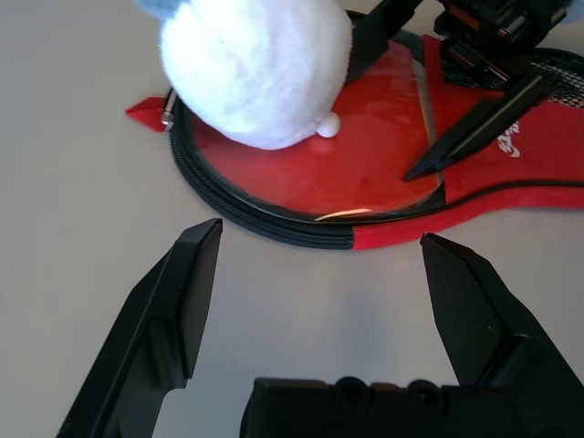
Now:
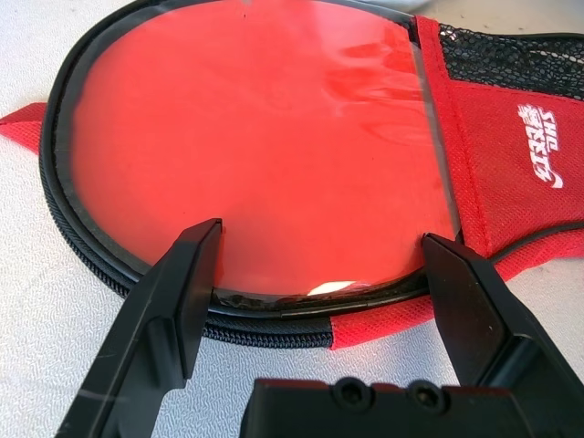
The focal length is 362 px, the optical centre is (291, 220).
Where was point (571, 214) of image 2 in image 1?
[526, 179]
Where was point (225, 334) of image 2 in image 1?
[291, 238]
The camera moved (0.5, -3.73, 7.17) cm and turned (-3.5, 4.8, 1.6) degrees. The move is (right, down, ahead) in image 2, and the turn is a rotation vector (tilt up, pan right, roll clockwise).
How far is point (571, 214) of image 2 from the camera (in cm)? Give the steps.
In image 1: (526, 179)
Lens distortion: small
Without the rotation = (526, 179) rotated by (3.5, -4.8, -1.6) degrees = (485, 153)
Parallax in x = 485 - 571 = -86 px
Pixels from centre = 485 - 291 = 194 px
Depth = (focal length · move right - pixels from centre · move ahead) / parallax = (362 · 0.5 - 194 · 7.17) / (-86) = (181 - 1390.98) / (-86) = -1209.98 / (-86) = 14.1 cm
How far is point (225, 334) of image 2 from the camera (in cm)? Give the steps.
In image 1: (291, 238)
Lens distortion: small
Without the rotation = (291, 238) rotated by (3.5, -4.8, -1.6) degrees = (261, 216)
Parallax in y = 216 - 334 = -118 px
Pixels from centre = 216 - 220 = -4 px
Depth = (focal length · move down - pixels from centre · move ahead) / parallax = (362 · (-3.73) - (-4) · 7.17) / (-118) = (-1350.26 - (-28.68)) / (-118) = -1321.58 / (-118) = 11.2 cm
